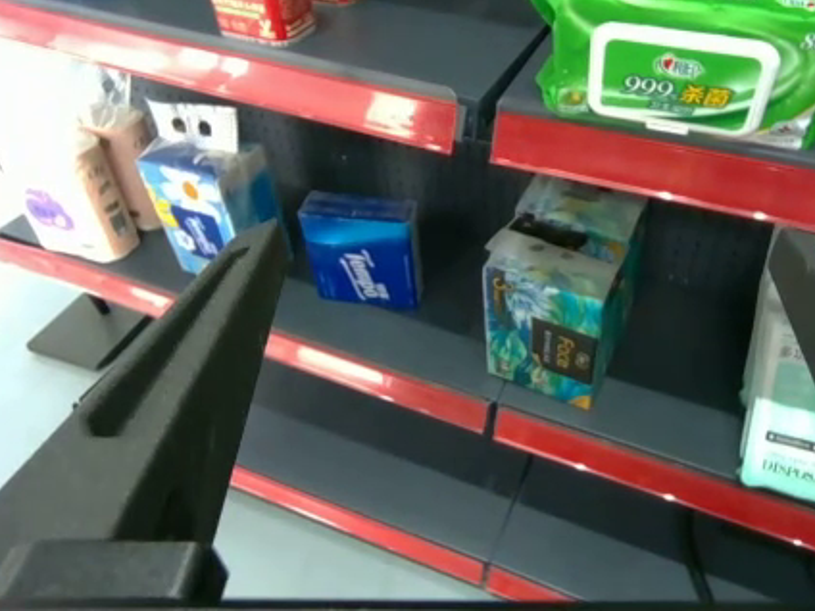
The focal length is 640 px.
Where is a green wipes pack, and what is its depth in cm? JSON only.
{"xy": [708, 45], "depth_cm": 38.4}
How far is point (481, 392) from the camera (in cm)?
77.0
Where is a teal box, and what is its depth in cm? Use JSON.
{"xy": [558, 294], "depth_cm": 63.6}
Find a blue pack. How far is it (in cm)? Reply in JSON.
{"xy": [356, 250], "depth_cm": 81.7}
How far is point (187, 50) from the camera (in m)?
0.571
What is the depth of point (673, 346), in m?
0.814
